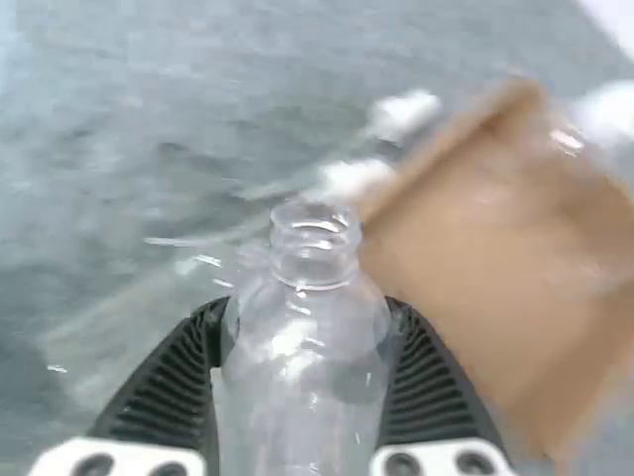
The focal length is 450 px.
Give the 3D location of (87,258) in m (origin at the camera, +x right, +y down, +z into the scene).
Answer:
(-0.133, 0.011, 0.251)

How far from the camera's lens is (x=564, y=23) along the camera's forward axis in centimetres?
38.2

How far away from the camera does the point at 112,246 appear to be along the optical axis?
255mm

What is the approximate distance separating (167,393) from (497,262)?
285mm

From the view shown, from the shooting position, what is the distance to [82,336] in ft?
0.792

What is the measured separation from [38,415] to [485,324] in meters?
0.277

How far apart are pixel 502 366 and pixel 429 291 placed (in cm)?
7.2

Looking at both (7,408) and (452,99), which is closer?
(7,408)

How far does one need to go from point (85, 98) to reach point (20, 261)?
0.333ft

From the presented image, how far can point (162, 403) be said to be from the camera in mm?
92

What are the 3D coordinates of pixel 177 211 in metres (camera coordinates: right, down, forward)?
(-0.088, -0.016, 0.267)

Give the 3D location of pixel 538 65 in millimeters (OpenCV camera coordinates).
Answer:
(171, -139, 361)

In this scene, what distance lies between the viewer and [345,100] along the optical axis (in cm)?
30.8

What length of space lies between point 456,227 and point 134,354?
22.8 centimetres

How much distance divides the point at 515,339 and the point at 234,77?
263 millimetres

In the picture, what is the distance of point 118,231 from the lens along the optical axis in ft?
0.844

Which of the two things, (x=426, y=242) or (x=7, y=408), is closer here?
(x=7, y=408)

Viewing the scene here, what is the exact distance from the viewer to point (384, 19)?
33.2cm

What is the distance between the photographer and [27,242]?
245mm

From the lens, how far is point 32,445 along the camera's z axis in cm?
22.5
